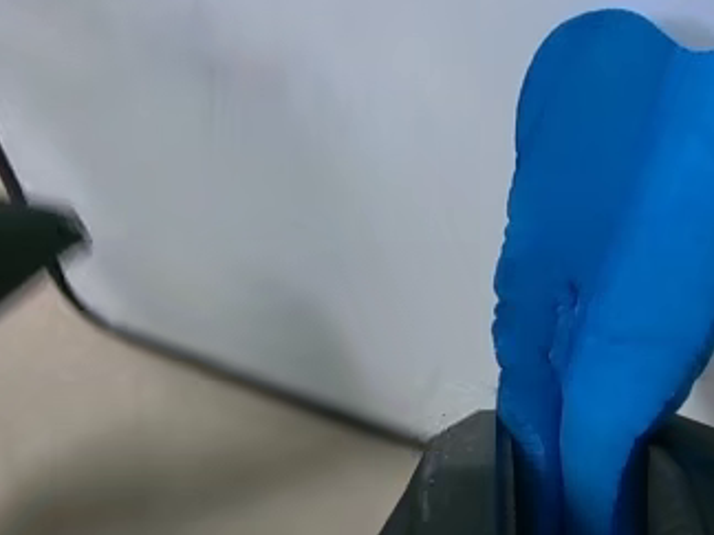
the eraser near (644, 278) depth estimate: 82 mm
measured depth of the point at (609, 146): 88 mm
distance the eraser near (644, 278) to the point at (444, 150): 51 mm
